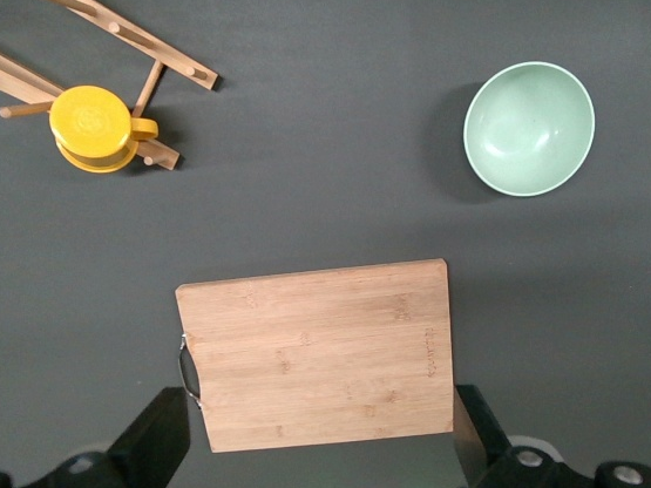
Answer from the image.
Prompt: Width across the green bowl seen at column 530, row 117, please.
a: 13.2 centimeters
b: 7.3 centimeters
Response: a

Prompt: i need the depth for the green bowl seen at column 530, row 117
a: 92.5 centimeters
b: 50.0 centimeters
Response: b

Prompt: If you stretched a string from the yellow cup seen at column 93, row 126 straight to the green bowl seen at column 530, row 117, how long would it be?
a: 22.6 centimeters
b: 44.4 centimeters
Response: b

